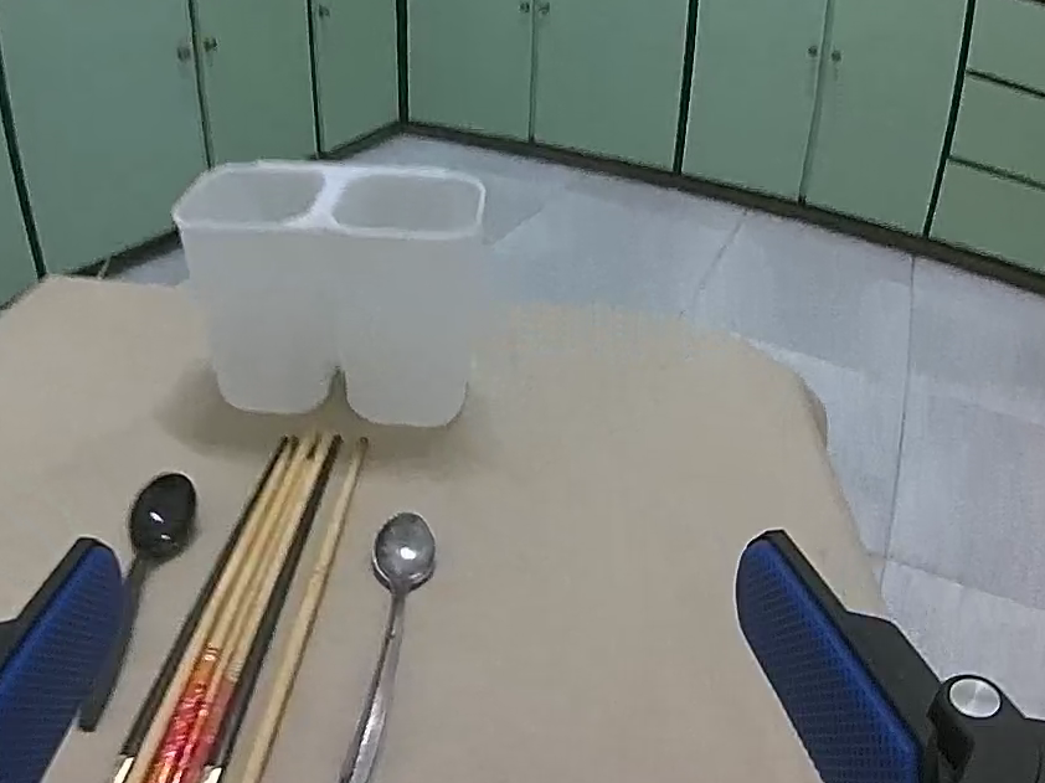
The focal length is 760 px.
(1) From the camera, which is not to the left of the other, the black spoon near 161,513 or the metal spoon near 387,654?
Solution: the metal spoon
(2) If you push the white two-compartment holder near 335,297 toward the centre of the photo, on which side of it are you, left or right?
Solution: left
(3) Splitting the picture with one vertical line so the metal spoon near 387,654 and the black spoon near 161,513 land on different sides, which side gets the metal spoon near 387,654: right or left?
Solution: right
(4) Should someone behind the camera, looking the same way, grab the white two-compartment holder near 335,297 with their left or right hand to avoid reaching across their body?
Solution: left
